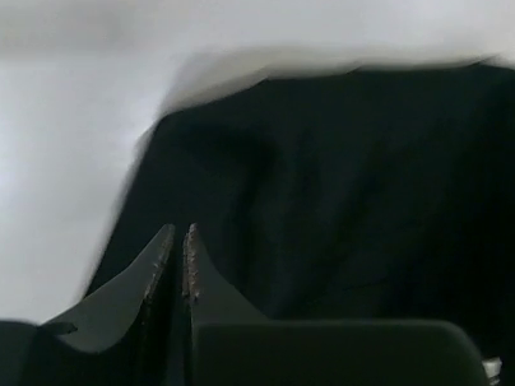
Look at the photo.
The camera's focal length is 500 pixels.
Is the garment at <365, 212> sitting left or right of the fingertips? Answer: Relative to my fingers, the garment at <365, 212> is on my right.
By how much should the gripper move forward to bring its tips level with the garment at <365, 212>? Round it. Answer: In the gripper's forward direction, the gap from the tips to the garment at <365, 212> measures 0.09 m.
